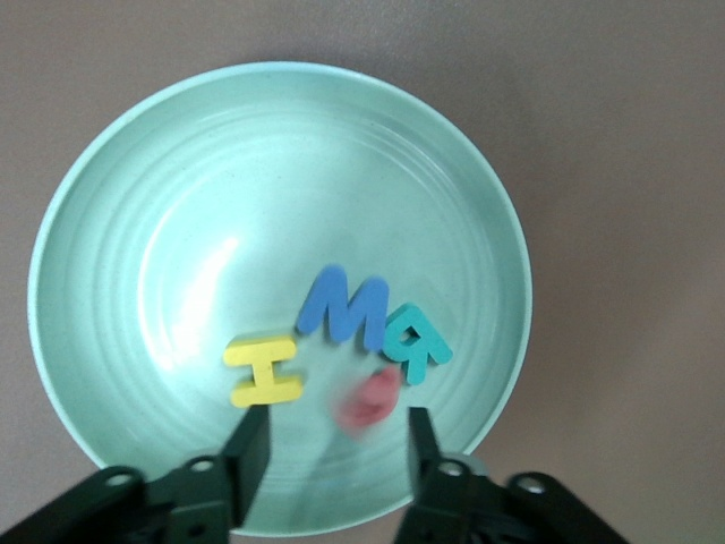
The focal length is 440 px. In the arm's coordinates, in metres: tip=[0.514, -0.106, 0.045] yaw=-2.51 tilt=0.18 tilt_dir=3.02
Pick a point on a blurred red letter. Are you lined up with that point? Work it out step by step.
Blurred red letter: pixel (370, 400)
Going straight down, the gripper lands at: (331, 388)
Gap right in the image ≈ 0.018 m
Gap up in the image ≈ -0.007 m
Image right, in the arm's axes = (cos(yaw), sin(yaw)) = (cos(-2.51), sin(-2.51)) = (-0.807, -0.590)
Image up, in the arm's axes = (-sin(yaw), cos(yaw)) = (0.590, -0.807)
Move = gap right × image right + gap up × image up = 0.018 × (-0.807, -0.590) + (-0.007) × (0.590, -0.807) = (-0.019, -0.005) m
Goal = tip + move = (0.514, -0.106) + (-0.019, -0.005) = (0.495, -0.111) m
Distance to move = √((-0.019)² + (-0.005)²) = 0.01965 m
Lined up (within 0.02 m)? 0.01965 < 0.02, so yes
